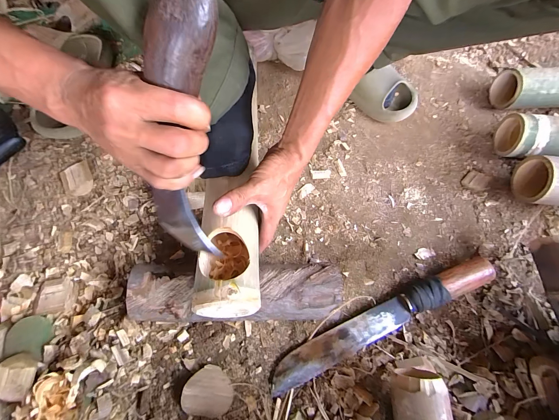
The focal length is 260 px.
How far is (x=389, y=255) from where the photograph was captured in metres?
0.407

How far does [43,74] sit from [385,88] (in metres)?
0.495

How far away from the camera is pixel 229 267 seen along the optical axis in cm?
33.8

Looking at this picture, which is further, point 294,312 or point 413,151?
point 413,151

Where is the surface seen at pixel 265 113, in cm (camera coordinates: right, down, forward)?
(-2.6, -19.1, 51.5)

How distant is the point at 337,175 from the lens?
458 mm

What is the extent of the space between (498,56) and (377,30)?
0.585m

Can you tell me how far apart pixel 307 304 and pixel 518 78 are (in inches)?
21.68

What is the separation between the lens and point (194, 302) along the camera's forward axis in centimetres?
28.2

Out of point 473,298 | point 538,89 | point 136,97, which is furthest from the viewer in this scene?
point 538,89

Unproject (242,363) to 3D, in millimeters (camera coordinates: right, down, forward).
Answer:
(-49, 203, 353)

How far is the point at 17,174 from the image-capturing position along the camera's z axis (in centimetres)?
45.5

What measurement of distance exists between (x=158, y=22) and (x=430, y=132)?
499 mm

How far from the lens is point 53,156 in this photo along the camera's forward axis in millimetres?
471

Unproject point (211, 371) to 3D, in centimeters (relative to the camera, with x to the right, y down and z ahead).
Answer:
(-8.6, 20.5, 34.1)

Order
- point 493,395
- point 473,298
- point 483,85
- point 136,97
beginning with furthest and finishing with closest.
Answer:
point 483,85 > point 473,298 > point 493,395 > point 136,97

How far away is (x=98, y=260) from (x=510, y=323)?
0.617m

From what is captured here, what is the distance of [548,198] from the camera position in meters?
0.382

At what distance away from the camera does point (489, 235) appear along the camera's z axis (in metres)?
0.426

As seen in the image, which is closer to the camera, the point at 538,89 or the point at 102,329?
the point at 102,329

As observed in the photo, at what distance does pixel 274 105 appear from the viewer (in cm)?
52.5

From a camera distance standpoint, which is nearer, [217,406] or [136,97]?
[136,97]

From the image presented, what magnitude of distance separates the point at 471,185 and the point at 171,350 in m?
0.537
